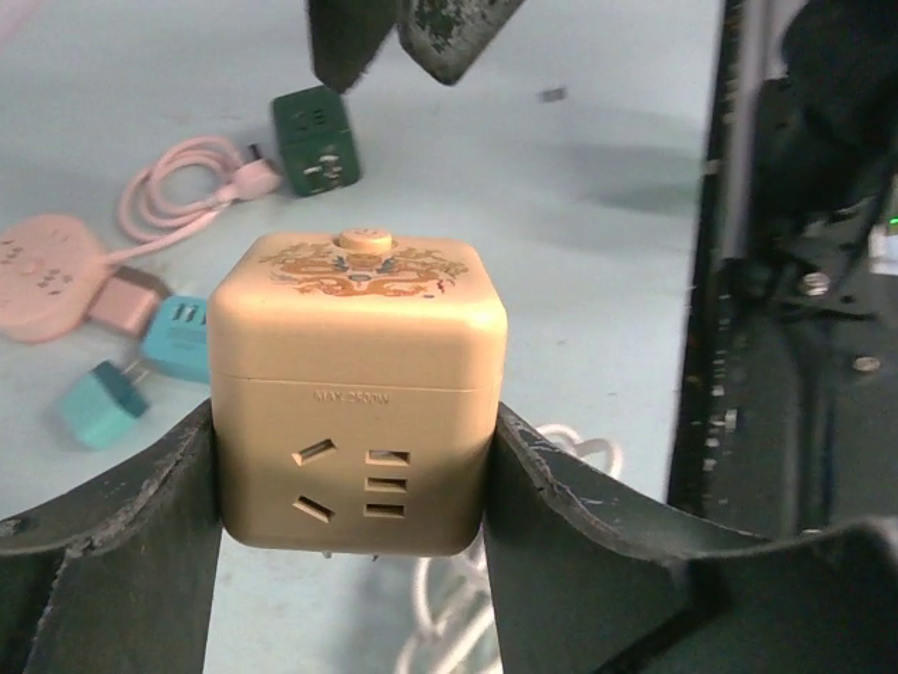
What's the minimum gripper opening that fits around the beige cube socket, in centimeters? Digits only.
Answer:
5.4
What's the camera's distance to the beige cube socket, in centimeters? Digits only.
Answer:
10.7
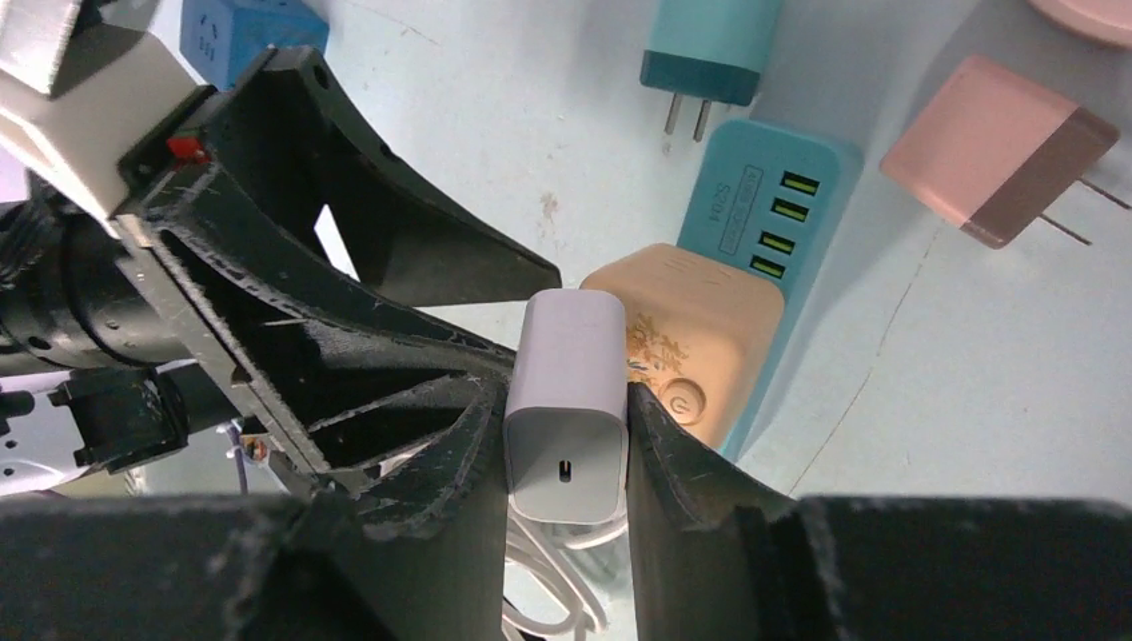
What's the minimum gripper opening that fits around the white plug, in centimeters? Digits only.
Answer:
2.5
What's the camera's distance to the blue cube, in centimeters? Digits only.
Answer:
32.9
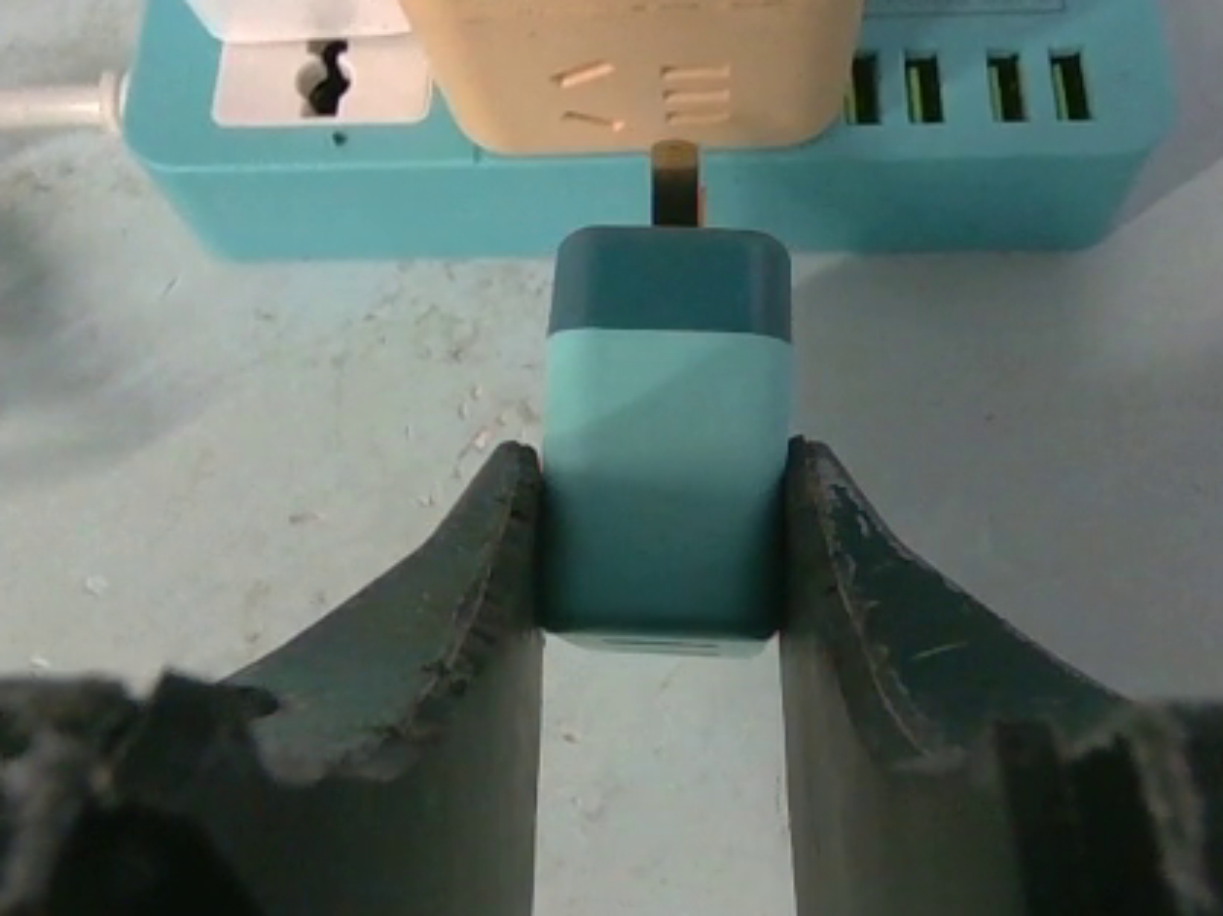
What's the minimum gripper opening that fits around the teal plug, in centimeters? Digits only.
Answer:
2.6
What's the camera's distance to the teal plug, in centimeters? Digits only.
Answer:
13.0
